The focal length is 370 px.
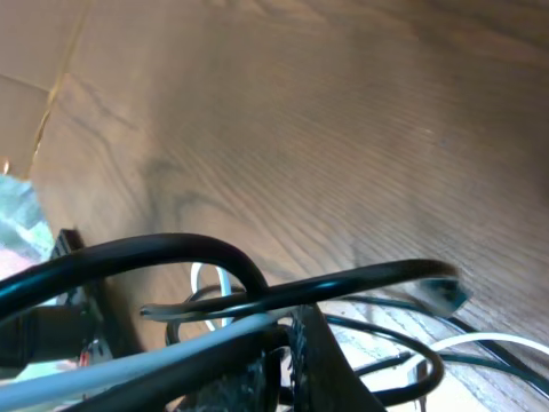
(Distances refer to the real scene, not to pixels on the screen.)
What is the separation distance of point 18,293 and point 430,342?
0.205 meters

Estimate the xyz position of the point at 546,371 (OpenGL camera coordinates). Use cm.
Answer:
(12.7, -7.7, -17.4)

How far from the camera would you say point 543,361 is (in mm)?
175

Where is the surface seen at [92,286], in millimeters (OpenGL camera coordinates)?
(-238, -105, -479)

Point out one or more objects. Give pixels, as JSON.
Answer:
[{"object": "white cable", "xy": [136, 361]}, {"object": "black cable", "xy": [182, 245]}]

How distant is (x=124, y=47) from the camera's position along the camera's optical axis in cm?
59.0

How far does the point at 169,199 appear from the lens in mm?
416

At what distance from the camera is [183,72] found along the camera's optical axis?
0.447m

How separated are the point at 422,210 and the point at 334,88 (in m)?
0.120

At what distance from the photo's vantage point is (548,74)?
0.194 metres

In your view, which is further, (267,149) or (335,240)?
(267,149)

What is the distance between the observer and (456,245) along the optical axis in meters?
0.209

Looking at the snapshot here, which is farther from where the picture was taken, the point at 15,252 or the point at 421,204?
the point at 15,252

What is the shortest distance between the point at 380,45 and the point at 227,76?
0.570ft

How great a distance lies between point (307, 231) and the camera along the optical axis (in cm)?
28.1

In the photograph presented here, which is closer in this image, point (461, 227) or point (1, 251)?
point (461, 227)

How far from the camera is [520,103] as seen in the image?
200 millimetres

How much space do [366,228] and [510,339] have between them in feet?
0.325
